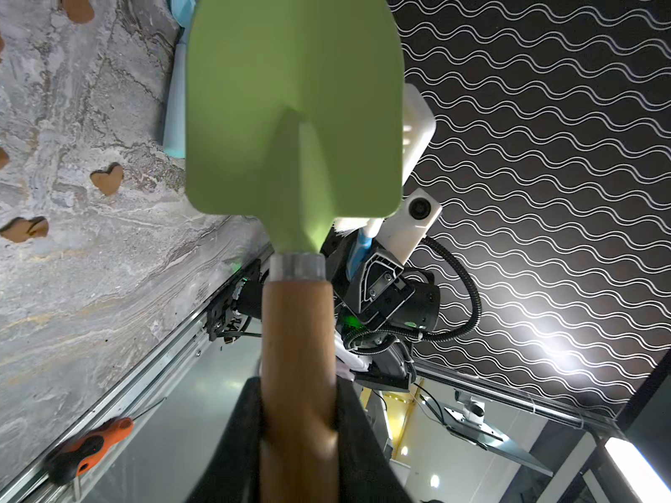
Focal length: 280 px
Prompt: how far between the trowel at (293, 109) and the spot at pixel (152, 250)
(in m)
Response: 0.278 meters

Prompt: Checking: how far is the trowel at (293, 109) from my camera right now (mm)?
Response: 91 millimeters

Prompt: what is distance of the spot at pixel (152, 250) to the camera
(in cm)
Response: 29.0 centimeters

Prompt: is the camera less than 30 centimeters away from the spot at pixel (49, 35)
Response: yes

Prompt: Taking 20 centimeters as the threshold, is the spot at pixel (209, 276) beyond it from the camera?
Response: yes

